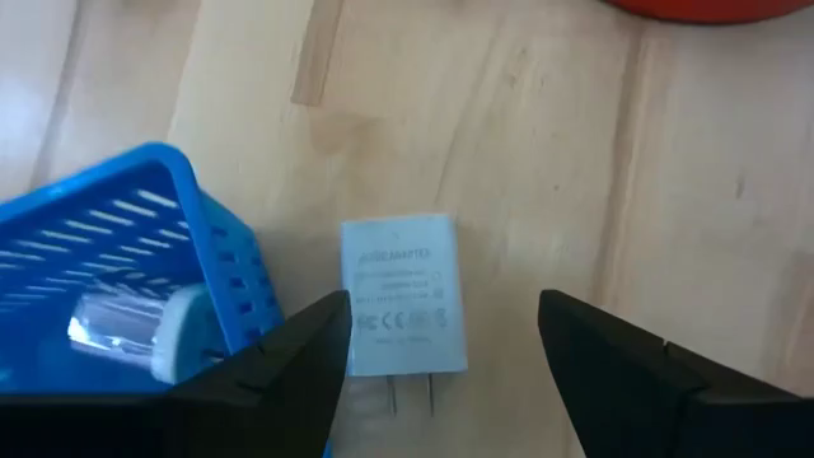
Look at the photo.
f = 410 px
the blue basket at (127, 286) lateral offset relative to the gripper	101 mm left
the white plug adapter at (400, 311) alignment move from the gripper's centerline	13 mm left and 11 mm down
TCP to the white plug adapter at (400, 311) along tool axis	16 mm
